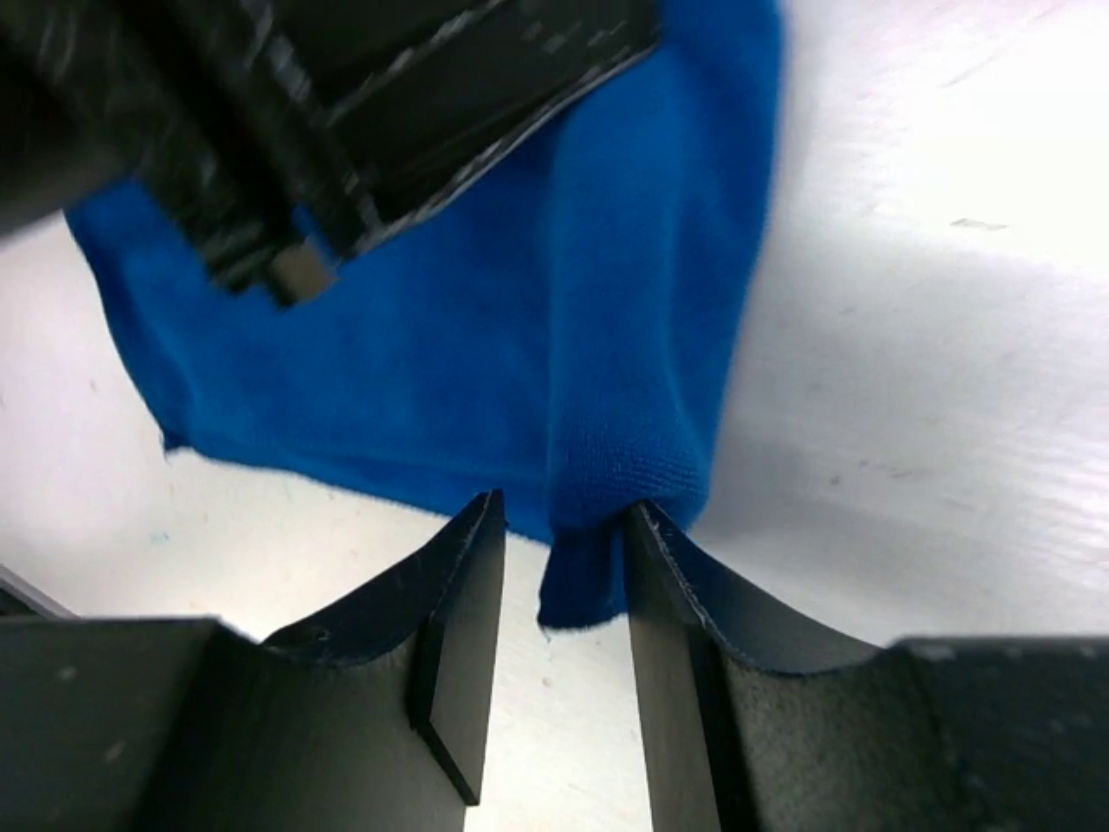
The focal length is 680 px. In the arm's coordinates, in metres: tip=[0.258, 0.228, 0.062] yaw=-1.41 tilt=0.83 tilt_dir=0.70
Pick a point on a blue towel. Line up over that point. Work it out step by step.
Blue towel: at (520, 330)
Spot straight below the gripper: (565, 507)
Gap right in the picture ≈ -0.035 m
Gap up in the picture ≈ 0.036 m
Picture right, in the arm's axes = (cos(yaw), sin(yaw)) = (cos(-1.41), sin(-1.41)) = (0.160, -0.987)
Picture up, in the arm's axes = (-sin(yaw), cos(yaw)) = (0.987, 0.160)
Move = gap right × picture right + gap up × picture up = -0.035 × (0.160, -0.987) + 0.036 × (0.987, 0.160) = (0.030, 0.040) m
Goal = tip + move = (0.258, 0.228) + (0.030, 0.040) = (0.288, 0.268) m
Distance to move = √(0.030² + 0.040²) = 0.050 m
Already lined up (within 0.02 m)? 0.050 ≥ 0.02, so no
